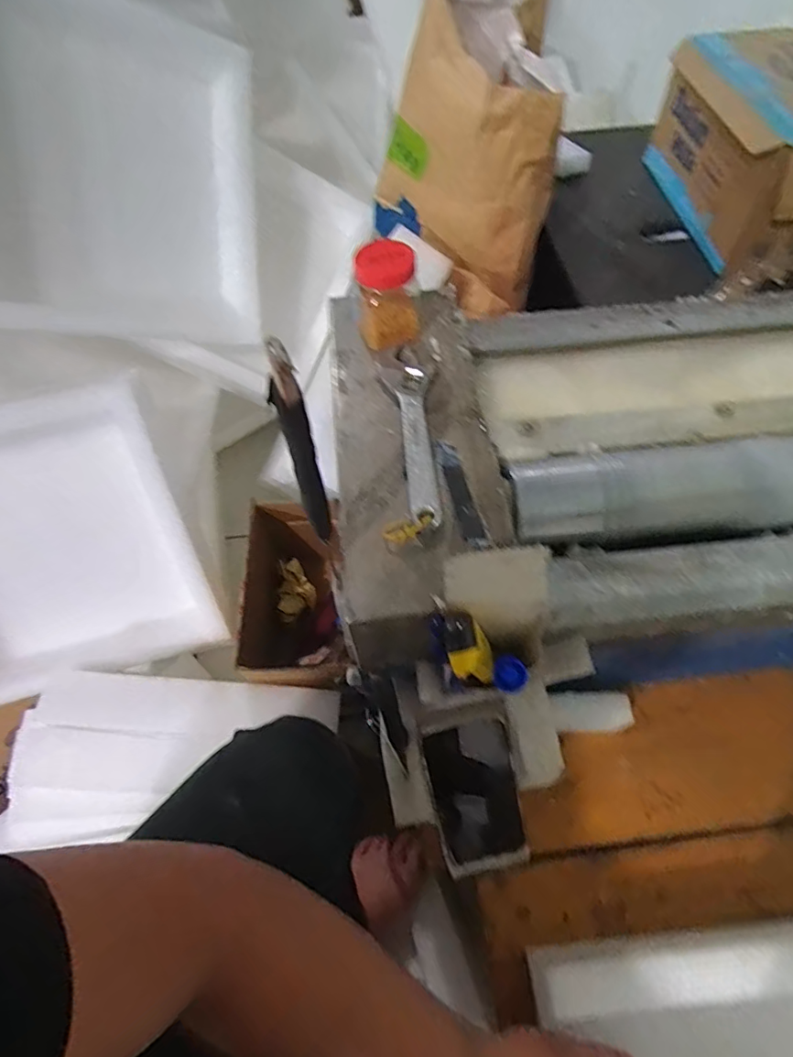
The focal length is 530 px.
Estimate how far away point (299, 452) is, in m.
0.284
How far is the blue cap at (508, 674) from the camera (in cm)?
33.6
